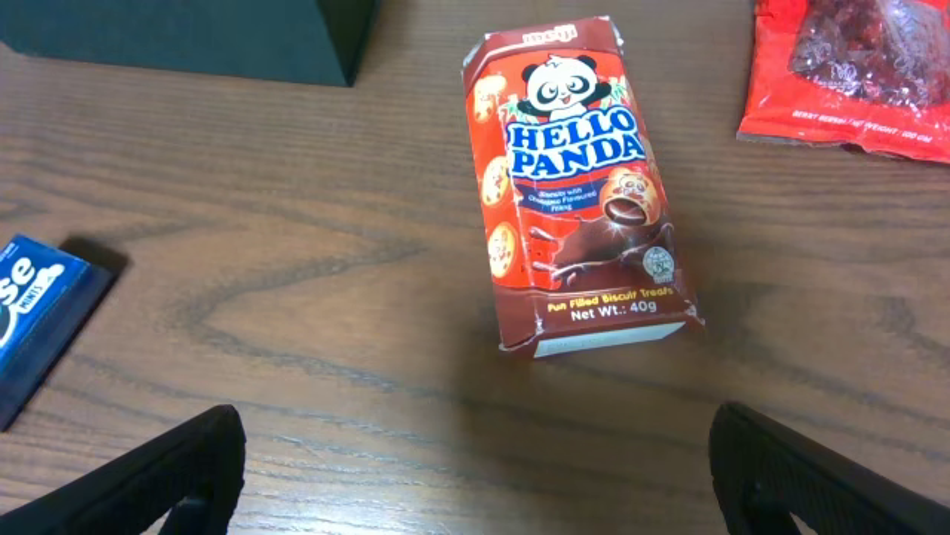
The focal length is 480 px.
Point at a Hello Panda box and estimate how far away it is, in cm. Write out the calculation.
Pixel: (578, 187)
Opposite edges: (481, 200), (659, 173)
Size in pixels = sqrt((659 - 481)^2 + (200 - 173)^2) = 180 px
True size ≈ 7.1 cm
Depth = focal length * true size / size in pixels = 480 * 7.1 / 180 = 18.9 cm
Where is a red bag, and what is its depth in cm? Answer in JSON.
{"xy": [860, 75], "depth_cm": 21.8}
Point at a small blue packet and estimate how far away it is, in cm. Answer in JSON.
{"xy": [36, 321], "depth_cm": 19.6}
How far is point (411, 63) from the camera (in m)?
0.269
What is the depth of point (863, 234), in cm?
22.1
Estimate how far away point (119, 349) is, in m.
0.212
